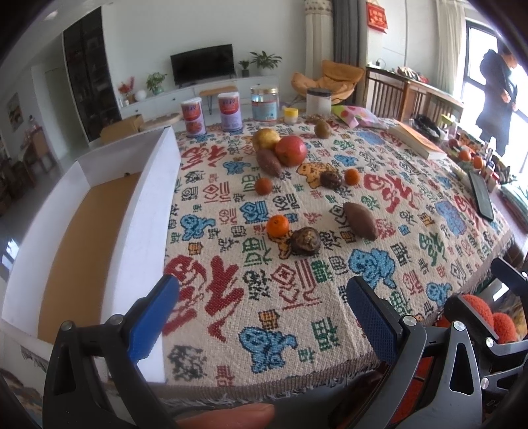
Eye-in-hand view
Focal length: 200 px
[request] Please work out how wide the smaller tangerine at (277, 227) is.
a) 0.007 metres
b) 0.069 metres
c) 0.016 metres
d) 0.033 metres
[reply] d) 0.033 metres
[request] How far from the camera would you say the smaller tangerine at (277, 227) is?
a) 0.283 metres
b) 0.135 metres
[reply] a) 0.283 metres
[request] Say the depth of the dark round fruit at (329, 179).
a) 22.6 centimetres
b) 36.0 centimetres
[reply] b) 36.0 centimetres
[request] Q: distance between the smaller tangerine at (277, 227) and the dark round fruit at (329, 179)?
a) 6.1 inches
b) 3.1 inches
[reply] a) 6.1 inches
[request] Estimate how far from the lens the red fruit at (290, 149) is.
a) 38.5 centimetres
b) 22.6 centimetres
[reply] a) 38.5 centimetres
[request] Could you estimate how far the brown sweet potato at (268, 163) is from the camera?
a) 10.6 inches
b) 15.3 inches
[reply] b) 15.3 inches
